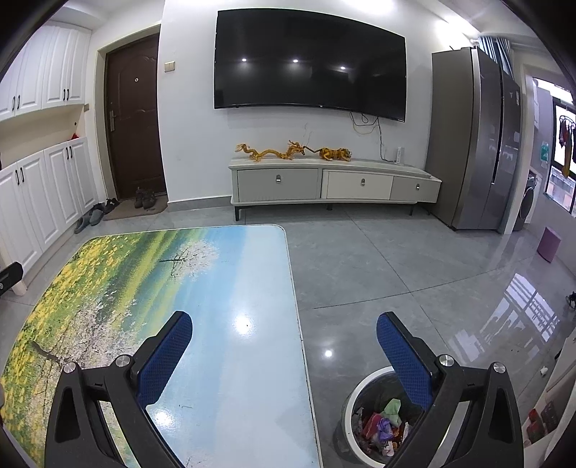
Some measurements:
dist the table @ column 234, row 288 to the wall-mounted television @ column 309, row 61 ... 5.5 feet
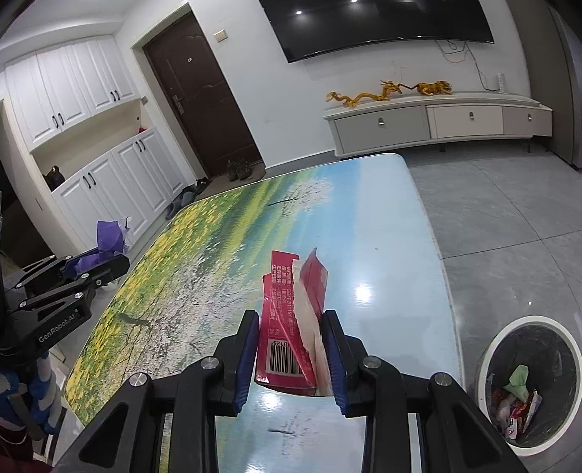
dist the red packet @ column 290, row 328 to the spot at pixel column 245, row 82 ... 6.1 feet
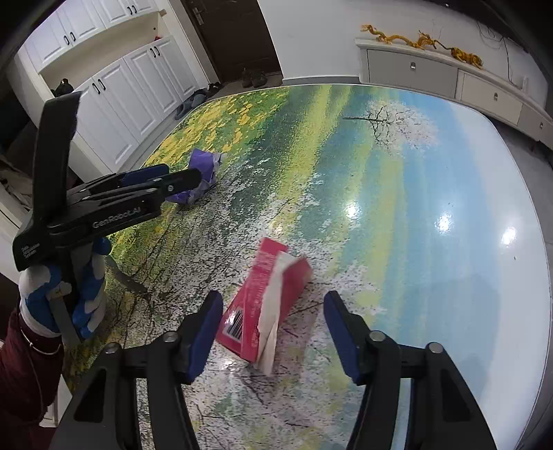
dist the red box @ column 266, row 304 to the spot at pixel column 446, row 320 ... 0.4 feet
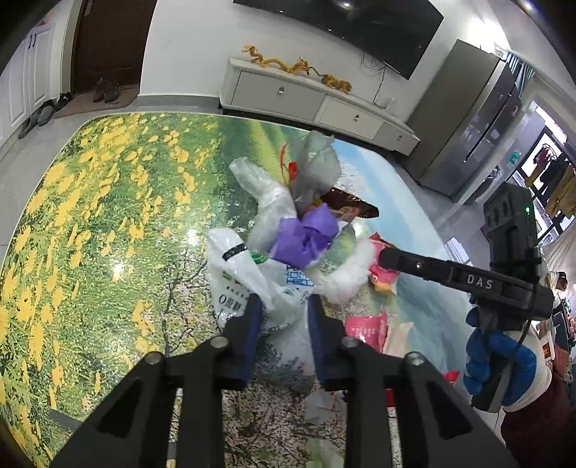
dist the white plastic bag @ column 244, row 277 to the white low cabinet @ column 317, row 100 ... 4.9 feet
